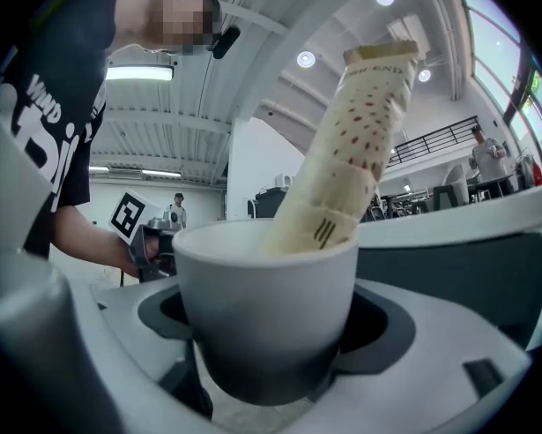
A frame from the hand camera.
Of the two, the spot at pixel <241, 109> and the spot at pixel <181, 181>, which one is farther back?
the spot at pixel <181, 181>
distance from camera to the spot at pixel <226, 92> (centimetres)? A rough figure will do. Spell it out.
one hundred fifty-three centimetres
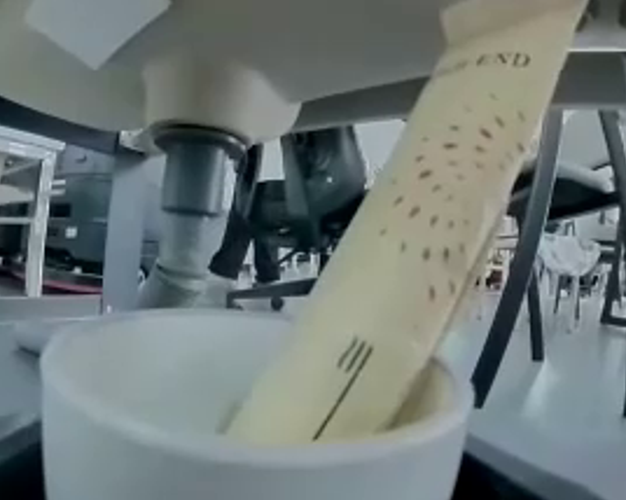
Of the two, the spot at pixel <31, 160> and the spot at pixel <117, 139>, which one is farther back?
the spot at pixel <31, 160>
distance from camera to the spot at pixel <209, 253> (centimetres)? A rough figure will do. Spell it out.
twenty-one centimetres
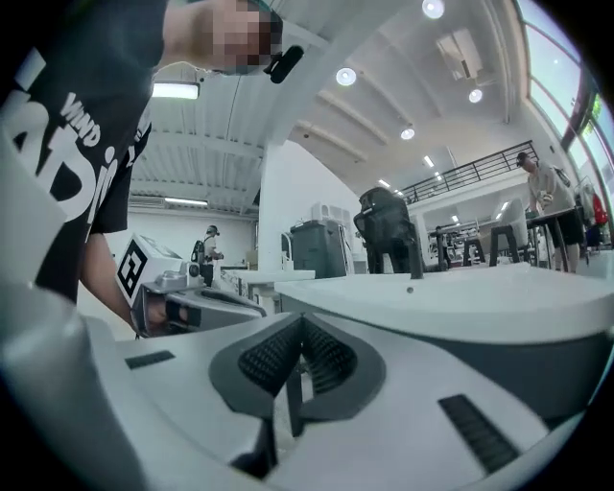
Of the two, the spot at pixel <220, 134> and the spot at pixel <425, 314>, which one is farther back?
the spot at pixel <220, 134>
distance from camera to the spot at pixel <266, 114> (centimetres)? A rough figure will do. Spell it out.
one hundred sixty-two centimetres
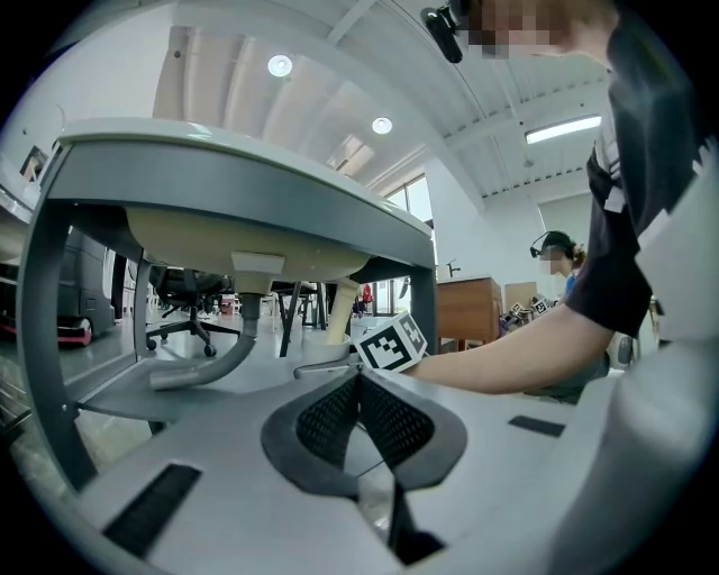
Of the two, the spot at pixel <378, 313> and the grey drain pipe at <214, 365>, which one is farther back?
the spot at pixel <378, 313>
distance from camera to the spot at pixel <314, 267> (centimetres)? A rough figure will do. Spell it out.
thirty-two centimetres
